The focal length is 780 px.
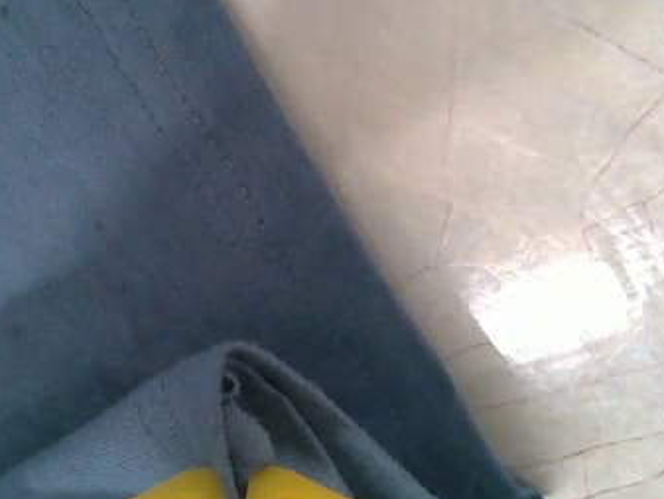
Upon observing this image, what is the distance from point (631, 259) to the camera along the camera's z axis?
0.122 metres

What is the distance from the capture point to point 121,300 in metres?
0.135

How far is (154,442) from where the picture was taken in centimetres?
11.4

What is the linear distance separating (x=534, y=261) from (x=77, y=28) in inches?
3.08

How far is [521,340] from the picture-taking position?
13.1cm

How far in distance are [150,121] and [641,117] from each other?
0.231 ft

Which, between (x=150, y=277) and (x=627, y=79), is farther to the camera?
(x=150, y=277)

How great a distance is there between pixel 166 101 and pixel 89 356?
0.174 ft

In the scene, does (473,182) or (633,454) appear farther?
(633,454)

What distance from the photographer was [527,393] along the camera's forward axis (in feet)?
0.447

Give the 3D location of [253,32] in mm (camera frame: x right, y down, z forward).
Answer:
(-11, -31, 111)

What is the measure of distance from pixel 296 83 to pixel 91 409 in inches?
3.00

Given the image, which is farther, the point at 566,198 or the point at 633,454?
the point at 633,454

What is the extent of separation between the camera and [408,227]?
0.405 feet

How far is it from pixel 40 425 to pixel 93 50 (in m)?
0.078

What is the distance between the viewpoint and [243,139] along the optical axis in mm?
119

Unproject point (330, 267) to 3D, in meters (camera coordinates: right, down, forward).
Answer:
(-0.001, 0.003, 0.127)

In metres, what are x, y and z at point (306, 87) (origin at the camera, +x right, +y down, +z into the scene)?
(-0.004, -0.024, 0.114)

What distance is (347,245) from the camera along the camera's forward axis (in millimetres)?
126

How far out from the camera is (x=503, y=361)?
0.134 m
